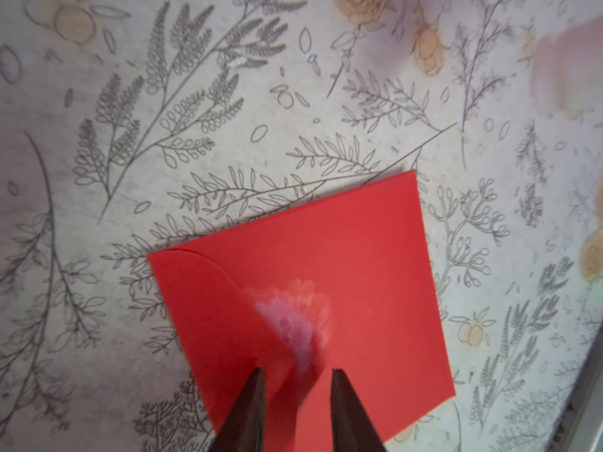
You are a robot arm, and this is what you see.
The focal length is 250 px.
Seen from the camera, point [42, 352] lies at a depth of 76 mm.
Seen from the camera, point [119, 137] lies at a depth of 81 mm.
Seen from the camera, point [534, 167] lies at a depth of 136 mm.
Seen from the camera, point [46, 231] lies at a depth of 76 mm.
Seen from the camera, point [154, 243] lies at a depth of 85 mm.
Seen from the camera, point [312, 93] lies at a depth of 99 mm.
